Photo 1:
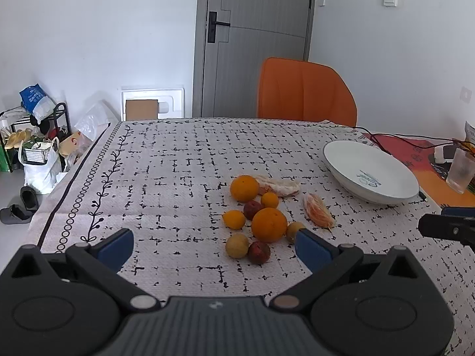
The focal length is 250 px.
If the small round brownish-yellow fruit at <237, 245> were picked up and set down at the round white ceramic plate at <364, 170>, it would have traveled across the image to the right.
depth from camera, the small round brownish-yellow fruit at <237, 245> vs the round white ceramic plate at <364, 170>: closer
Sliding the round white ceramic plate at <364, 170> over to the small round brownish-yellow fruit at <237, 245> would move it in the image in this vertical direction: down.
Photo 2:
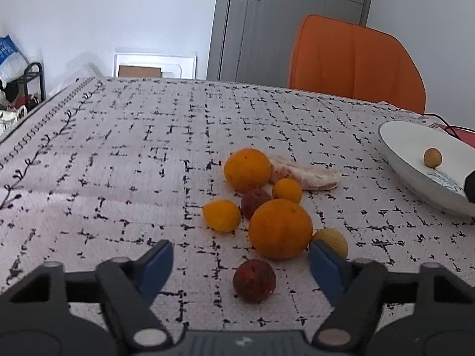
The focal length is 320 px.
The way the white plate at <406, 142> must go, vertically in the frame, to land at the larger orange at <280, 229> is down.
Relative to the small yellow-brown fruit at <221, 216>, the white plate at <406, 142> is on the right in the image.
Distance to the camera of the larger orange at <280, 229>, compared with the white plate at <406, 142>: closer.
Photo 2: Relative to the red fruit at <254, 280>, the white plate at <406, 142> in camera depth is farther.
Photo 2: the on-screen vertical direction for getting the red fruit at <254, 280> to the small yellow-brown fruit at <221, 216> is up
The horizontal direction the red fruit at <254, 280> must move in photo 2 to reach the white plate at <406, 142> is right.
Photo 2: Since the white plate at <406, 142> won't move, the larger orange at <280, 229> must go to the right in the image to meet it.
